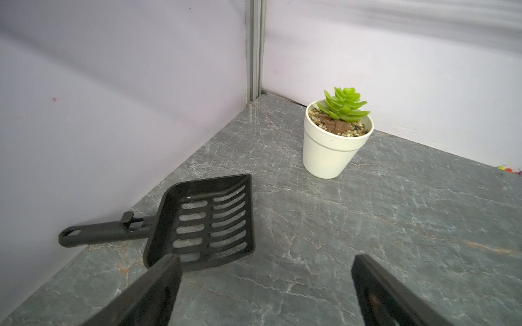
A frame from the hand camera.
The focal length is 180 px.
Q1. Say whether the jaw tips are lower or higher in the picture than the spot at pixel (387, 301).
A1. Higher

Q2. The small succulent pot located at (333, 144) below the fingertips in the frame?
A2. No

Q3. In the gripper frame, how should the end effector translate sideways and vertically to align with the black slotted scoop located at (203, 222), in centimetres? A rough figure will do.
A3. 8 centimetres to the left, then 8 centimetres down

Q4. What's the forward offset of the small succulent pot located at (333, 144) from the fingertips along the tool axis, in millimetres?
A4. ~163 millimetres

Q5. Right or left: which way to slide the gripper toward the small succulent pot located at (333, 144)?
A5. Right

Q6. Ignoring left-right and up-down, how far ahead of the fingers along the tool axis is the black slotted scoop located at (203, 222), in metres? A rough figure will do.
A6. ~0.11 metres

